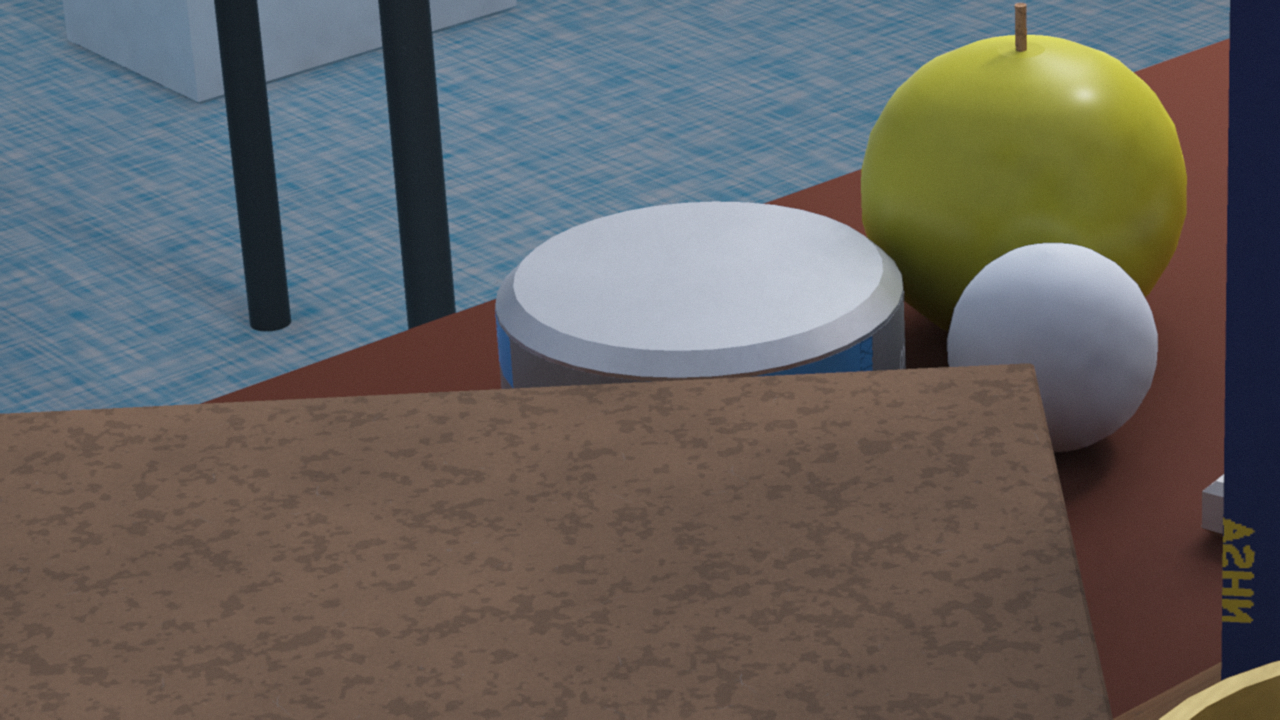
Query: I'm trying to figure out if the ball seen at (1062,335) or the point at (868,693) is closer to the camera. Which? Use a full sentence.
Result: Checking the ball seen at (1062,335) against the point at (868,693), the one with less depth is the point at (868,693).
Query: Are the camera and the point at (671,231) separated by more than 20 inches?
Result: Yes.
Query: What is the depth value of the point at (484,593)? Use a full sentence.
Result: The camera sees the point at (484,593) at a depth of 23.7 inches.
Query: From this vantage point, how far off is the point at (161,296)? Use a full sentence.
Result: The camera depth at the point at (161,296) is 98.1 inches.
Query: Need depth of the point at (159,9) from the camera. Use a full sentence.
Result: The camera is separated from the point at (159,9) by 111.3 inches.
